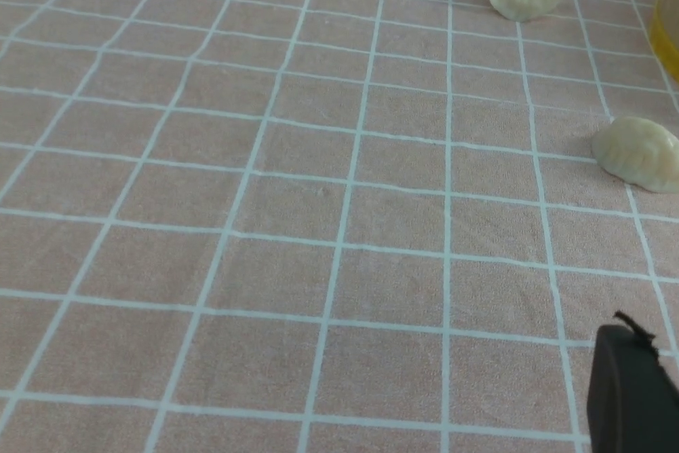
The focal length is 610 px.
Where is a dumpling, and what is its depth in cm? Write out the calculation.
Pixel: (637, 151)
Edges: (633, 183), (661, 126)
Size in pixels = sqrt((661 - 633)^2 + (183 - 126)^2) = 64 px
Real size: about 3.5 cm
Distance from the camera = focal length * real size / size in pixels = 610 * 3.5 / 64 = 33.4 cm
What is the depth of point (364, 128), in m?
0.324
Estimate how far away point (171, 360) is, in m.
0.218
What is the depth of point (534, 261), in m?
0.275
